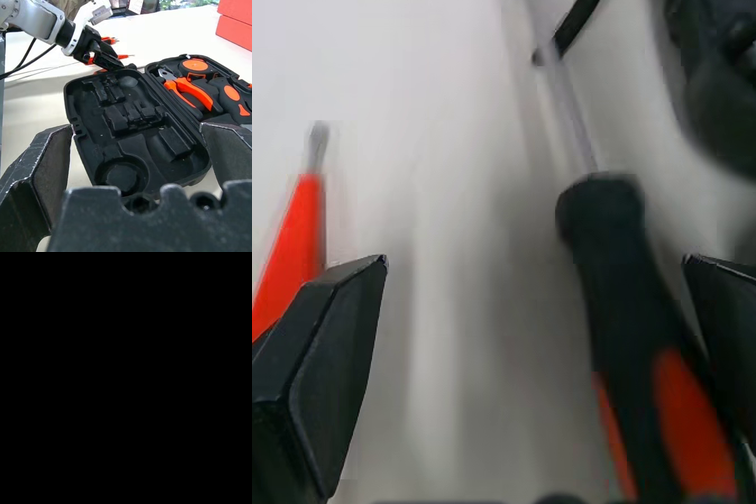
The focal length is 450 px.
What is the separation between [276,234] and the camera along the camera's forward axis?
120mm

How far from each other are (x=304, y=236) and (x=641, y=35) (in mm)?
120

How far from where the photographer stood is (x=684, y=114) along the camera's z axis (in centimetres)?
13.2

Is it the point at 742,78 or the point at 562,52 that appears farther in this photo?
the point at 562,52

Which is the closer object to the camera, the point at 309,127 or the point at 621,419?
the point at 621,419

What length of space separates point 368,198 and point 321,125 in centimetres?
3.1

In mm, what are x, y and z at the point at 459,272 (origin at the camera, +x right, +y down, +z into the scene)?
(-12, 5, 118)

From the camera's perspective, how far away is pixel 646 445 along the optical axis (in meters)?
0.079

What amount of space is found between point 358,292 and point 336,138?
6.7 centimetres

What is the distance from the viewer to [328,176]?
0.420 feet

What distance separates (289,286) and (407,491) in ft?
0.183

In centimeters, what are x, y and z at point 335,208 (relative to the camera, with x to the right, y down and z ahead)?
(-4.7, -1.2, 12.4)

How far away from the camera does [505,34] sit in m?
0.147

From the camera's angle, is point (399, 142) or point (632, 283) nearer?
point (632, 283)

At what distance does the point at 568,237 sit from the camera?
11.4 cm

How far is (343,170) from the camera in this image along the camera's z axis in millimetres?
129

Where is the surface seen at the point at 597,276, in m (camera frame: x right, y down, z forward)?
(0.021, 0.006, 0.102)

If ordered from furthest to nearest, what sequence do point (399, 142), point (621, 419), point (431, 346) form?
1. point (399, 142)
2. point (431, 346)
3. point (621, 419)

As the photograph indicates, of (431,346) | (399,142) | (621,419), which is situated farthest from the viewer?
(399,142)

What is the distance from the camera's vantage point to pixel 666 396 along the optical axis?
81 millimetres

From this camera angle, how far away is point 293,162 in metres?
0.130

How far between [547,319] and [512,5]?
110mm

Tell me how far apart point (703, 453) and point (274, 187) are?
124mm
